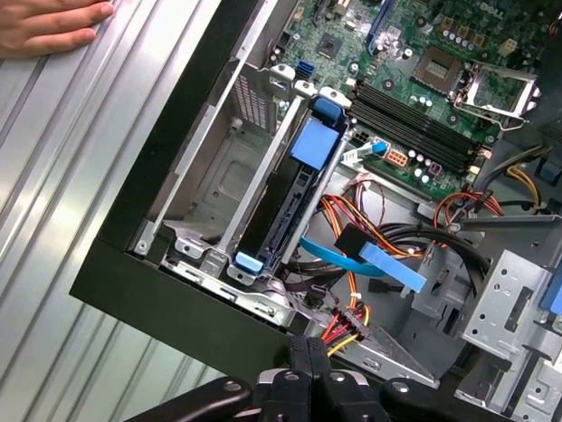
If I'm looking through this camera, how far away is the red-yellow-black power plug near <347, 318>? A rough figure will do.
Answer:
about 20 centimetres
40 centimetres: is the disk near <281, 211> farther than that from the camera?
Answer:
no
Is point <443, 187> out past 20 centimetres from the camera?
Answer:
yes
